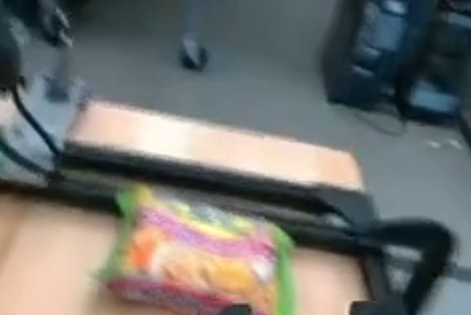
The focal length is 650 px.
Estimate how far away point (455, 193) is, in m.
2.436
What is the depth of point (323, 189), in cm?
62.0
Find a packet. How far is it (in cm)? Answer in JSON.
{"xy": [199, 261], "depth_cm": 48.1}
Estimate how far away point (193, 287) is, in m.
0.464
